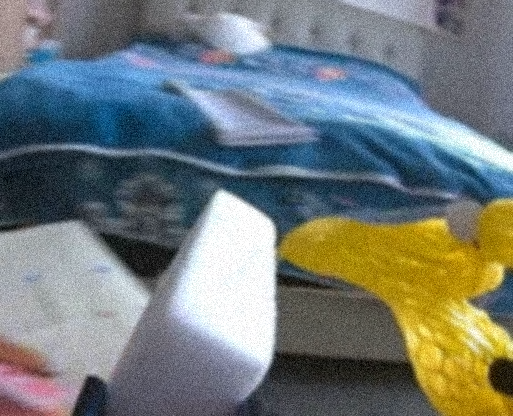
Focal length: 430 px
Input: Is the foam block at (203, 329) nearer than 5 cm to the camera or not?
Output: no
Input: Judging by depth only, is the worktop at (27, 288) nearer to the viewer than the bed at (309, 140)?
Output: yes
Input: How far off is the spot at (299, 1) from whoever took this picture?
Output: approximately 233.6 cm
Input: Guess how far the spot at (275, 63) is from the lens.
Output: approximately 204.6 cm
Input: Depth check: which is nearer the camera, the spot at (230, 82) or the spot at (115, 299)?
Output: the spot at (115, 299)
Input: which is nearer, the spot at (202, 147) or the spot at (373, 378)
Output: the spot at (202, 147)
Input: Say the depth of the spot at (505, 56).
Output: approximately 229.1 cm
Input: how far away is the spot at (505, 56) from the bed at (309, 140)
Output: approximately 242.6 cm
